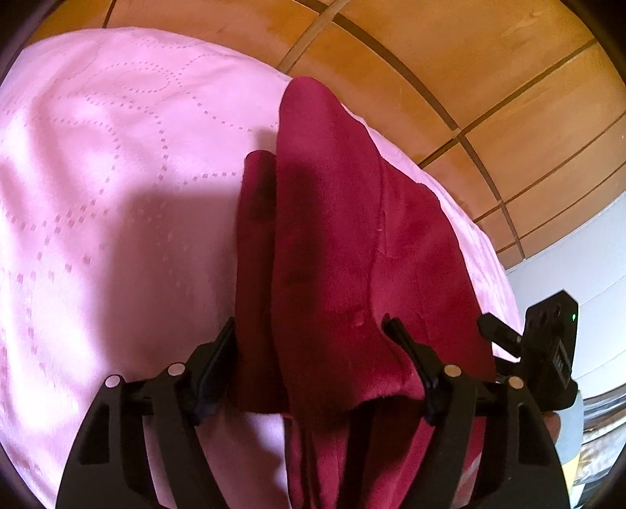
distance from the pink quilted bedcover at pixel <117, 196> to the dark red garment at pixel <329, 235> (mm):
110
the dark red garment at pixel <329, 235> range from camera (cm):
9.6
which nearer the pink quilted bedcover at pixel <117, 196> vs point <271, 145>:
pink quilted bedcover at pixel <117, 196>
